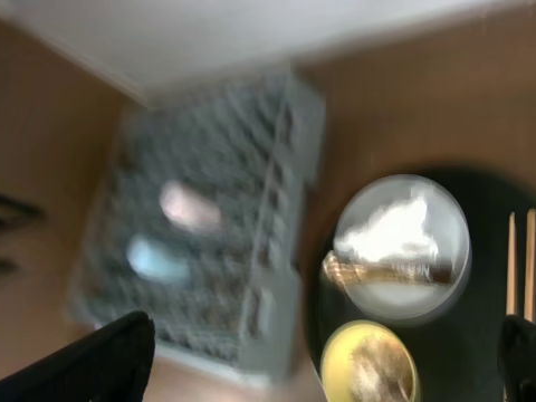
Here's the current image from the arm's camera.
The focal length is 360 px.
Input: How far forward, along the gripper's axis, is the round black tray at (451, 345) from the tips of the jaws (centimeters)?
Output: 24.8
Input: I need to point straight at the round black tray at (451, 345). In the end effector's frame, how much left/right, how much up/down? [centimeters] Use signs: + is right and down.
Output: (+15.2, +26.6)
